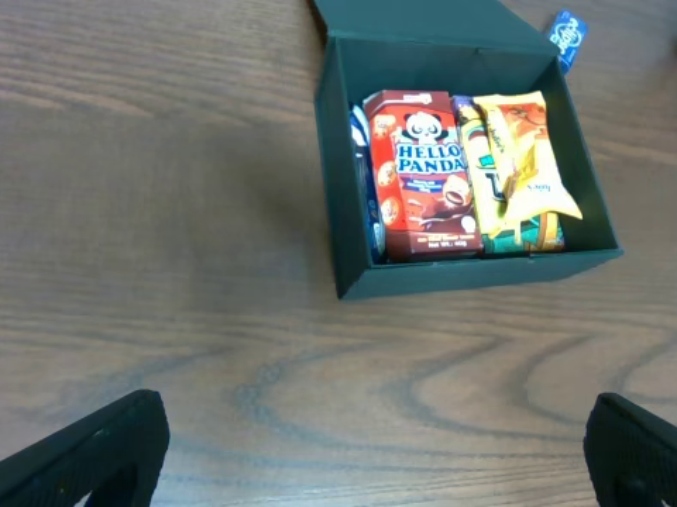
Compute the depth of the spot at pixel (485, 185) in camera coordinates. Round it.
The spot at pixel (485, 185) sits about 0.37 m away.
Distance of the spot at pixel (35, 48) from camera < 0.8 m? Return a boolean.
true
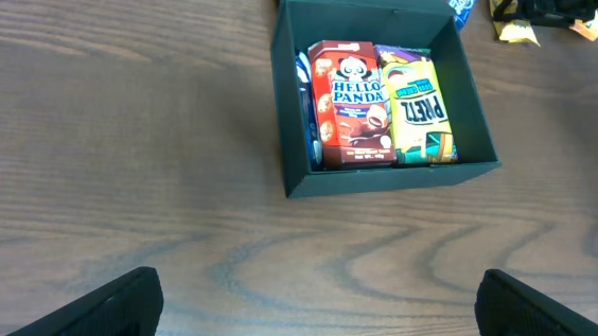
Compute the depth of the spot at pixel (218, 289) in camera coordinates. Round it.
The spot at pixel (218, 289) sits about 0.31 m away.
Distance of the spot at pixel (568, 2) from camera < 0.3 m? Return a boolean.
false
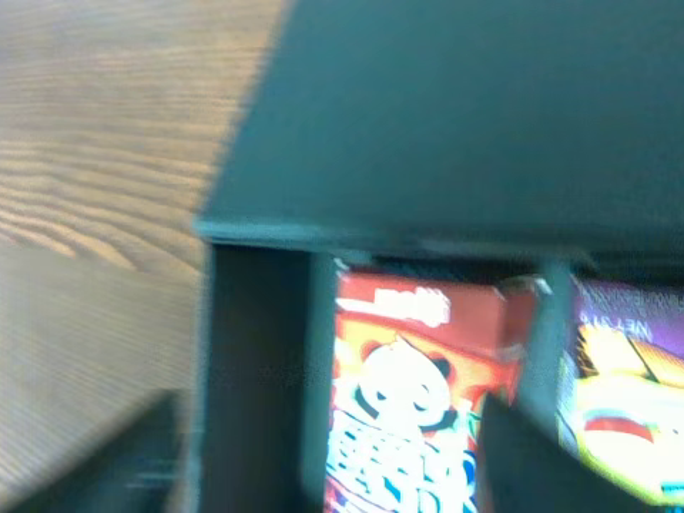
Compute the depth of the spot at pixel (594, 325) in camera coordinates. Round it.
The spot at pixel (594, 325) sits about 0.15 m away.
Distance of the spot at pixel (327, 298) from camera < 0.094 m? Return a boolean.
false
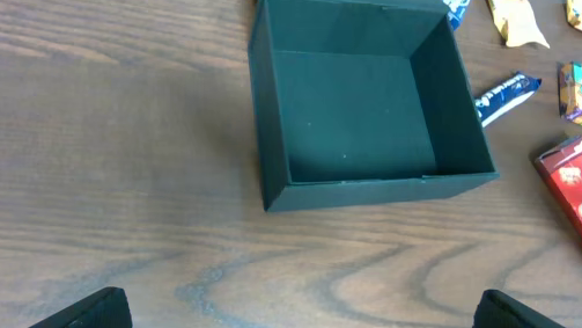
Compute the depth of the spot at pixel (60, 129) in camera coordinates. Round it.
The spot at pixel (60, 129) sits about 0.33 m away.
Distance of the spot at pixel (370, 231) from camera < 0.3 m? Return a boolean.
false
